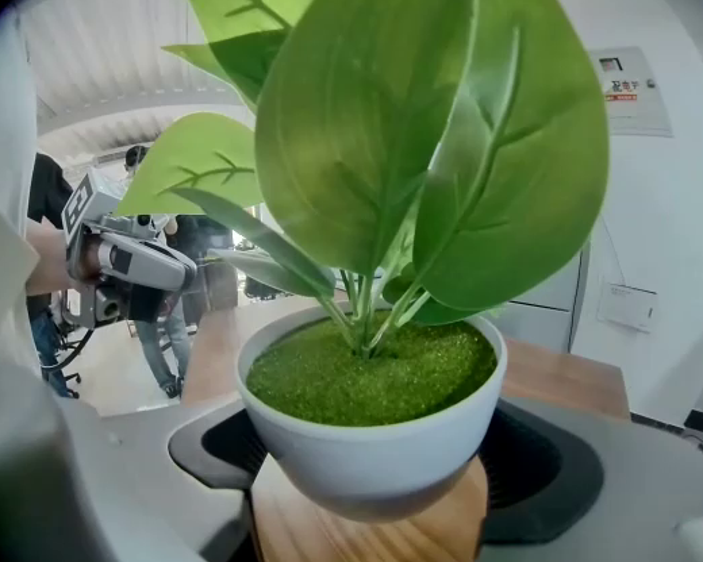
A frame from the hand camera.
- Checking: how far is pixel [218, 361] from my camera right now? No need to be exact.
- about 0.34 meters
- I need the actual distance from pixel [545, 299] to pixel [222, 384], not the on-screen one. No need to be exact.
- about 1.08 meters
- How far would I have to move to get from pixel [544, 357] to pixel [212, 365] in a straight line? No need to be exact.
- about 0.62 meters
